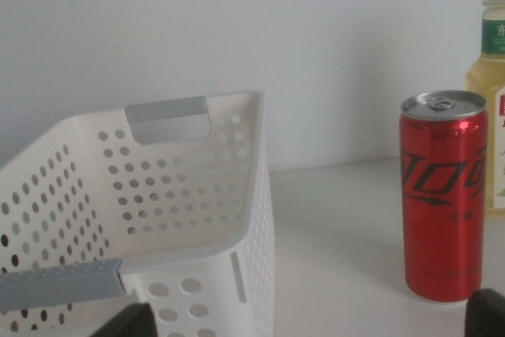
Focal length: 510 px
**Question:** I'm about to grab the can at (444, 196). How wide is it? I need it in millimeters.
**Answer:** Approx. 52 millimetres.

**Question:** Which lies at a shorter distance from the camera: the dustbin at (110, 226) or the can at (444, 196)?
**Answer:** The can.

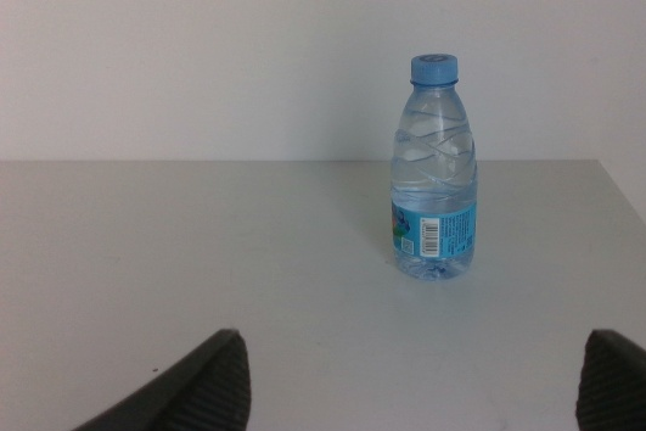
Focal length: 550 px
**Question:** I'm about to grab the cap at (434, 67). How wide is it? I need it in millimeters.
**Answer:** Approx. 30 millimetres.

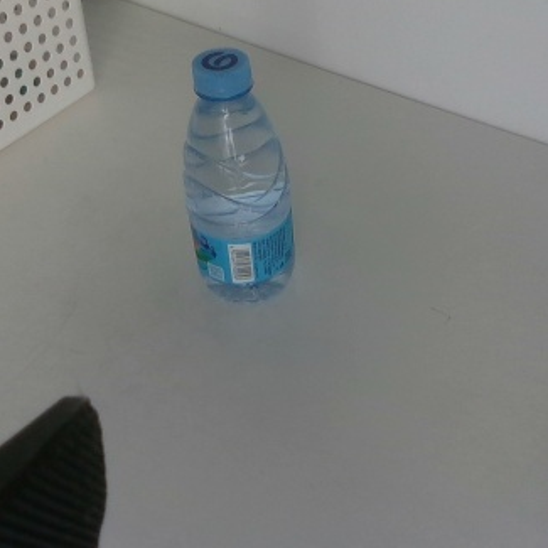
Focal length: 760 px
**Question:** I'm about to grab the bottle at (240, 177). How wide is it? I need it in millimeters.
**Answer:** Approx. 61 millimetres.

